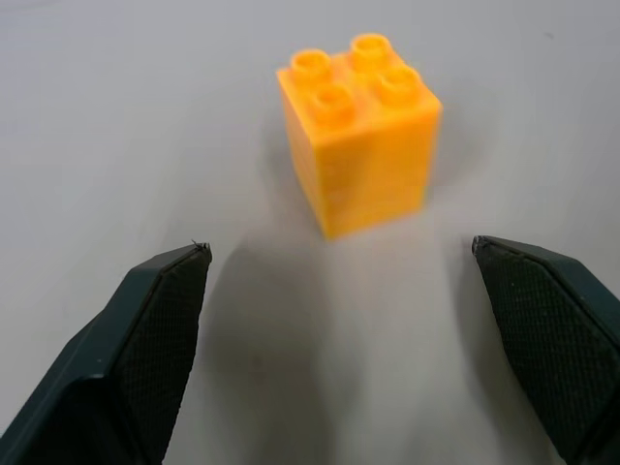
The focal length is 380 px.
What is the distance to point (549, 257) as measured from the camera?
0.241ft

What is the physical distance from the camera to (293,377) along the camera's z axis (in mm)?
89

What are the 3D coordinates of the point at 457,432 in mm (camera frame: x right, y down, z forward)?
(32, 42, 81)

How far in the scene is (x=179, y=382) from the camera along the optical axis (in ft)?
0.242

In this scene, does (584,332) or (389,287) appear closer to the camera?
(584,332)

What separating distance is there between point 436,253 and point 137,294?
77 mm

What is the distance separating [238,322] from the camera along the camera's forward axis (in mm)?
98

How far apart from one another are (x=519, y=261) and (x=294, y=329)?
54 millimetres

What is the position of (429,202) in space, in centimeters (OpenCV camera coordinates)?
(3.6, -0.9, 11.6)

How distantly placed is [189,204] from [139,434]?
0.076 metres

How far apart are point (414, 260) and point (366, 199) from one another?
0.022 metres

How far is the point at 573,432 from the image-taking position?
0.206 feet

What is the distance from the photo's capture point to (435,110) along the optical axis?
0.286 feet

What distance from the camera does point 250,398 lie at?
86mm

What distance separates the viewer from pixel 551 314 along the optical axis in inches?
2.69

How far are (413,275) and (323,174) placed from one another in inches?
1.45

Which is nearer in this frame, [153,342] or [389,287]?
[153,342]

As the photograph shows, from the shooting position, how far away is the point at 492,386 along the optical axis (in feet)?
0.281

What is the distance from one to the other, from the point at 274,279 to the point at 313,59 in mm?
59

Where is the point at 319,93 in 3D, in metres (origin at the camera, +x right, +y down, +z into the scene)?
(0.002, -0.033, 0.089)
